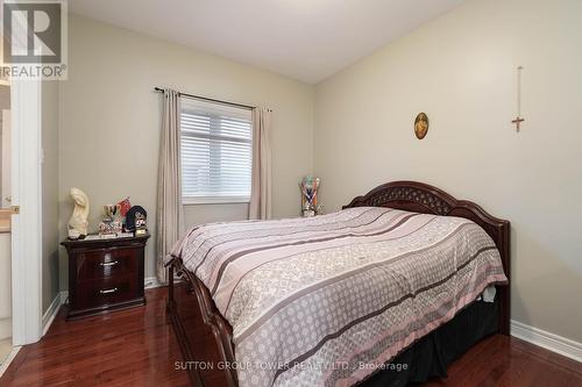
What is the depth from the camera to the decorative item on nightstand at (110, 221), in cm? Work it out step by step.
Edges: (112, 204), (112, 236)
True size across the line of sight: about 31.3 cm
Size in pixels = 236 - 204 = 32 px
Focal length: about 260 px
Distance = focal length * true size / size in pixels = 260 * 31.3 / 32 = 254.3 cm
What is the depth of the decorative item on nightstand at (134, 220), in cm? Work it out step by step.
Edges: (135, 205), (135, 234)
True size across the line of sight: about 29.3 cm
Size in pixels = 234 - 205 = 29 px
Distance = focal length * true size / size in pixels = 260 * 29.3 / 29 = 262.7 cm
